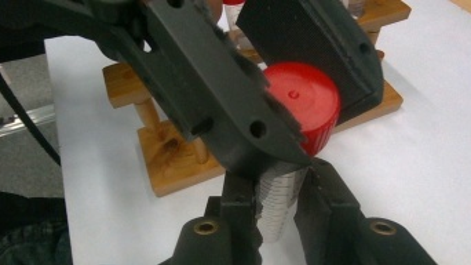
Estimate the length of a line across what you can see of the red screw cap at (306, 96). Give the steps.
Actual size ≈ 2.0 cm
Endpoints: (286, 62), (330, 134)
Size in the image = √((330 - 286)² + (134 - 62)²) = 84 px
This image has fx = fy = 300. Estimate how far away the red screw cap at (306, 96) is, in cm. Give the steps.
Depth = focal length × actual size / size in the image = 300 × 2.0 / 84 = 7.1 cm
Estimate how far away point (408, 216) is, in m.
0.230
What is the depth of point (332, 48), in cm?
6.6
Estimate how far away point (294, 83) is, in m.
0.068
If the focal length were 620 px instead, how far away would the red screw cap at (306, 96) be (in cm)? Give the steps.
Depth = focal length × actual size / size in the image = 620 × 2.0 / 84 = 14.8 cm
